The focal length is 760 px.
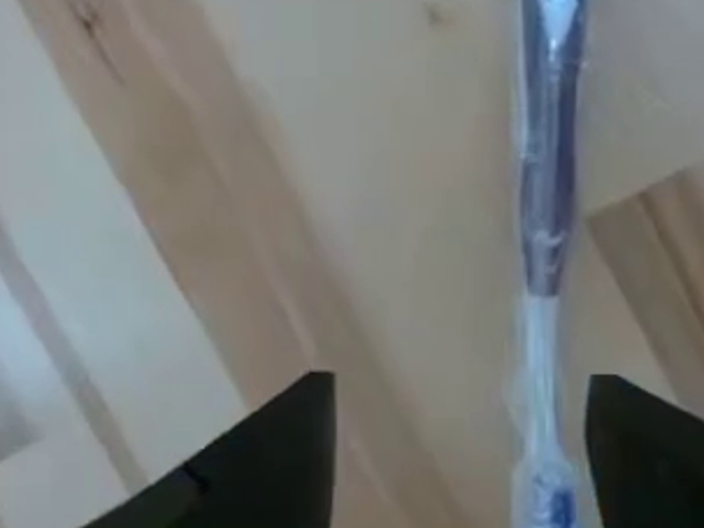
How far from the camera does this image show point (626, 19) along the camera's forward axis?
141 millimetres

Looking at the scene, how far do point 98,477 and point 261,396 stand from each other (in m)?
0.055

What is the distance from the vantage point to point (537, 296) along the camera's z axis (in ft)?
0.509

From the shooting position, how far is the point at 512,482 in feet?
0.543

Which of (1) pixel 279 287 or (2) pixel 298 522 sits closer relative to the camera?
(2) pixel 298 522

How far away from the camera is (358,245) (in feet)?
0.545

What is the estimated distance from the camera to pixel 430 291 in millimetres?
163

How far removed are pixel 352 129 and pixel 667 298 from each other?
0.074 m

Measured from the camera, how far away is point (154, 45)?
0.172 meters

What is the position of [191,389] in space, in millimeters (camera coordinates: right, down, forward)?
(-39, 31, 186)

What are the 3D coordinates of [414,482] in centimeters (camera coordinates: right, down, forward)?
(1.5, 5.0, 17.3)

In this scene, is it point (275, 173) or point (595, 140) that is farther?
point (275, 173)

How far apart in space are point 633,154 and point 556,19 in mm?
30

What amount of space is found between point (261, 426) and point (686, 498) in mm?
46

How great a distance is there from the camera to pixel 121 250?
0.185 meters

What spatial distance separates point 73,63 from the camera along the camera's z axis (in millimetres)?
179

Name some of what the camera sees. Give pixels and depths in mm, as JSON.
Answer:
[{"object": "wrapped toothbrush", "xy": [542, 201], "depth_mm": 149}]

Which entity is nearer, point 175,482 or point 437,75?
point 175,482
